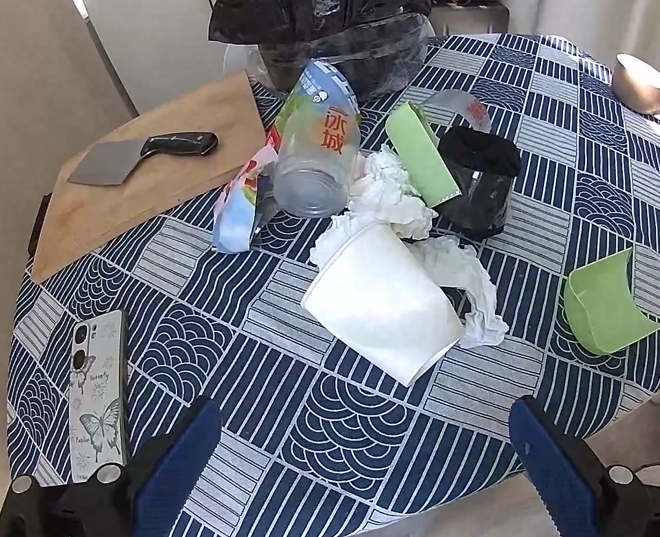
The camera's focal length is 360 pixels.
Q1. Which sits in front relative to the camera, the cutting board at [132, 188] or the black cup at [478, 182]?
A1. The black cup.

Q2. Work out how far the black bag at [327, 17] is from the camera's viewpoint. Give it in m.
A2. 0.283 m.

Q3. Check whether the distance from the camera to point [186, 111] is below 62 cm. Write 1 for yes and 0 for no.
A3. 1

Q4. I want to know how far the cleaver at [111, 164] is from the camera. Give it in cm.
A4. 40.8 cm.

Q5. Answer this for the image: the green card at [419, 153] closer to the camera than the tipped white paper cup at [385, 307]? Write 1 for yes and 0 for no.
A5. 0

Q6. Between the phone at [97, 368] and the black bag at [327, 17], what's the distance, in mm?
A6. 386 mm.

